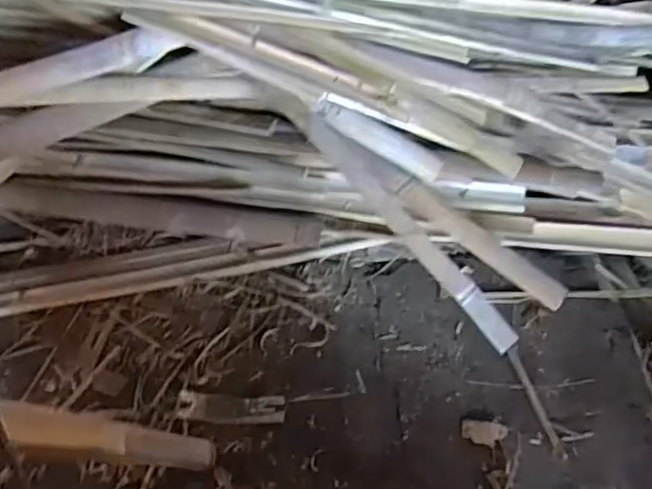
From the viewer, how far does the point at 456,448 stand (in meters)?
0.831

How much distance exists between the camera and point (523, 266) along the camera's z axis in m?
0.786

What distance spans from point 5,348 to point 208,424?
32.9 centimetres

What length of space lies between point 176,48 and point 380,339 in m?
0.486

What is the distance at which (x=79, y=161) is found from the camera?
91.8 centimetres

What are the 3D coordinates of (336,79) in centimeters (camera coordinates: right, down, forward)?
(1.2, -18.2, 69.4)

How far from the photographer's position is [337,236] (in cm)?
95.5

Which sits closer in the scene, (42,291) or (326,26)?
(326,26)

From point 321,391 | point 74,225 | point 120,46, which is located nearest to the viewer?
point 120,46

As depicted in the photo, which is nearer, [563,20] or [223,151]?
[223,151]

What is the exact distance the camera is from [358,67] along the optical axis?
79.0 centimetres

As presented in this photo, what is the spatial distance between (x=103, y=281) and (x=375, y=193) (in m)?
0.461

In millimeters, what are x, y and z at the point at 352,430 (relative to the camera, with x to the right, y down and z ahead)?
(35, 247, 835)

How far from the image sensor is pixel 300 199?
2.958ft

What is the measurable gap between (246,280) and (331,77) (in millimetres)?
375

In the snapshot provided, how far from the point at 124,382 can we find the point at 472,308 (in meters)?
0.483

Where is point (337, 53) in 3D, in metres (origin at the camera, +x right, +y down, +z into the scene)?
(0.014, -0.238, 0.785)

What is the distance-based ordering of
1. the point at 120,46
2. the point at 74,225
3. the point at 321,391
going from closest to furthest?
1. the point at 120,46
2. the point at 321,391
3. the point at 74,225

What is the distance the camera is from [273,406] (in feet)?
2.751

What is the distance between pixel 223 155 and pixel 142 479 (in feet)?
1.424

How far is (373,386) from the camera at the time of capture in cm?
86.7

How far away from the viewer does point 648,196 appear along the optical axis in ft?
3.066

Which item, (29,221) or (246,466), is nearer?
(246,466)
